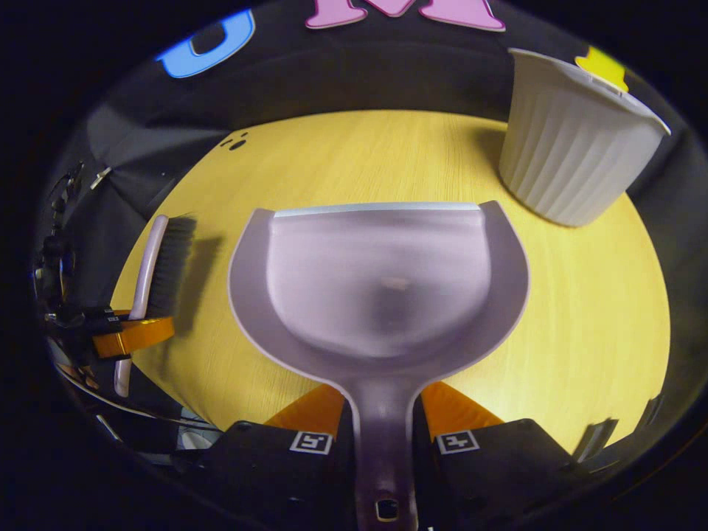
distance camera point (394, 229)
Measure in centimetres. Estimated at 16.6cm.
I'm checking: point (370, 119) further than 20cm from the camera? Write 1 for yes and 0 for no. 1
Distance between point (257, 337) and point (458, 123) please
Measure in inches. Close to 22.3in.
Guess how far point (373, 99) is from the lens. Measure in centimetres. I'd say 43.6cm.
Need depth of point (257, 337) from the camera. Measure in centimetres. It's roughly 12.0cm from the lens.
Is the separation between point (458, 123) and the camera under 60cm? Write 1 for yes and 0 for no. 1
